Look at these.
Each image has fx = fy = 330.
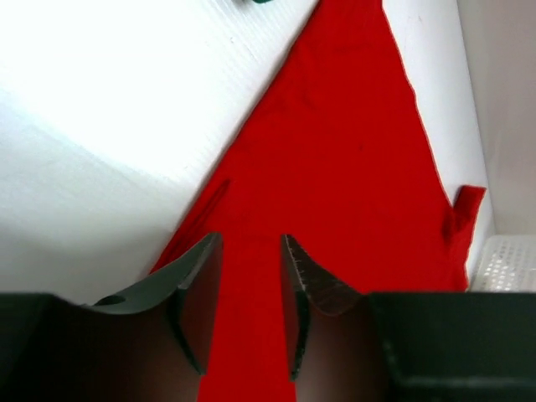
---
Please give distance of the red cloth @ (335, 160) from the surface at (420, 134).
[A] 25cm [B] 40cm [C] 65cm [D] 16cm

[D] 16cm

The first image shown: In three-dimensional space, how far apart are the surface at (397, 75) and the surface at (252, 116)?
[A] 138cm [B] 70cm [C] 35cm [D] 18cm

[D] 18cm

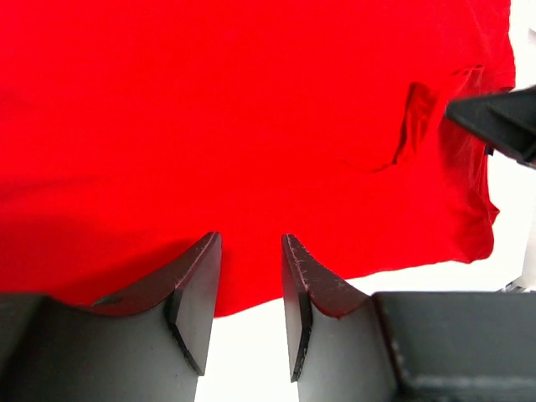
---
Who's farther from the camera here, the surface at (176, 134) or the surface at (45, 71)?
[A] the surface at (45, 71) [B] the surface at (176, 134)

[B] the surface at (176, 134)

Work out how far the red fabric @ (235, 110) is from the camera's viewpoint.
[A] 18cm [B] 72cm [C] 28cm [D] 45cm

[A] 18cm

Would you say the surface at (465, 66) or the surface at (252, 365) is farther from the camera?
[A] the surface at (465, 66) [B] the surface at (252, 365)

[A] the surface at (465, 66)

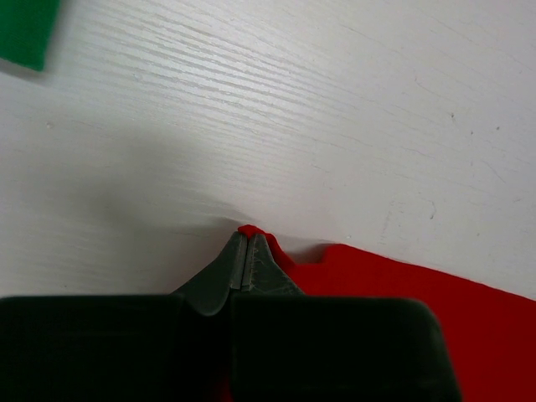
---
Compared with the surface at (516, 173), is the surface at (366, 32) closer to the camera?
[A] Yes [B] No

[A] Yes

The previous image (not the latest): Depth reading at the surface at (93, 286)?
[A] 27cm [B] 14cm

[B] 14cm

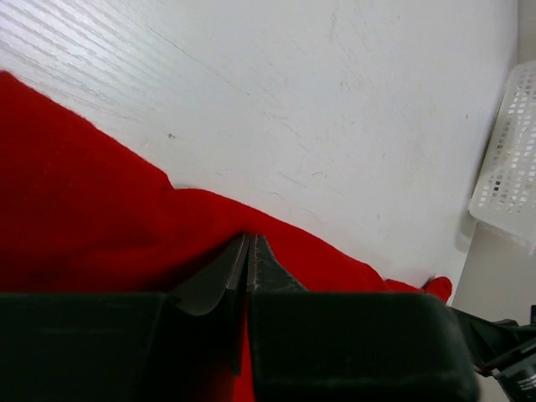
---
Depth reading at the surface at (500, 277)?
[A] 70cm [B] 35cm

[A] 70cm

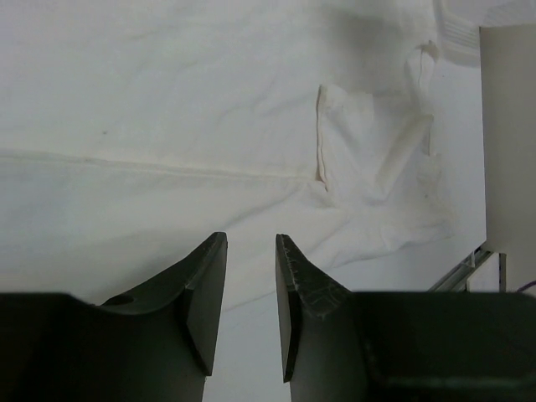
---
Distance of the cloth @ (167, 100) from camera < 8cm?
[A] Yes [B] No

[B] No

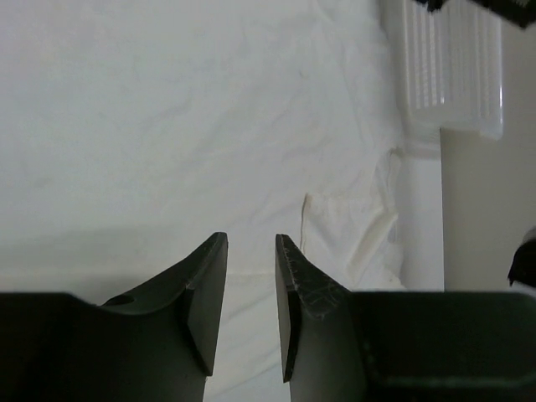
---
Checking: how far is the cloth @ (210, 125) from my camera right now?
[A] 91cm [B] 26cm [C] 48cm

[B] 26cm

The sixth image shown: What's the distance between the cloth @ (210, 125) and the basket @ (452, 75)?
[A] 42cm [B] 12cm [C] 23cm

[A] 42cm

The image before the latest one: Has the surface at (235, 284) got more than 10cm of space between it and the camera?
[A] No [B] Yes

[B] Yes

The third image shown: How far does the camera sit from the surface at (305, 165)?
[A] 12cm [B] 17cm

[B] 17cm

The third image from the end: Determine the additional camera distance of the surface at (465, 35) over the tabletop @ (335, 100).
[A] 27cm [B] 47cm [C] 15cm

[C] 15cm

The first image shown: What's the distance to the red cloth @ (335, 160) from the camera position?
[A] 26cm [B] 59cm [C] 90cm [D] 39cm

[A] 26cm

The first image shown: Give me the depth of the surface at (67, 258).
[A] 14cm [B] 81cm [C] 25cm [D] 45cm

[A] 14cm

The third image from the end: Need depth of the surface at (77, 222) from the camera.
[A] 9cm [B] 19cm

[A] 9cm

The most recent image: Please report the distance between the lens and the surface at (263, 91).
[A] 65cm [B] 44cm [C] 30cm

[C] 30cm

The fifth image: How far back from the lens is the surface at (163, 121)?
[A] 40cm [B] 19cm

[B] 19cm

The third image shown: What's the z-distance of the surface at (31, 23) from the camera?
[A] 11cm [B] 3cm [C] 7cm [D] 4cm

[A] 11cm

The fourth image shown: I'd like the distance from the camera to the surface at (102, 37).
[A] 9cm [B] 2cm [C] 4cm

[A] 9cm

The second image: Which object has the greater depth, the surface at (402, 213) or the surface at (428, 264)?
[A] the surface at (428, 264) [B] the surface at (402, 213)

[A] the surface at (428, 264)

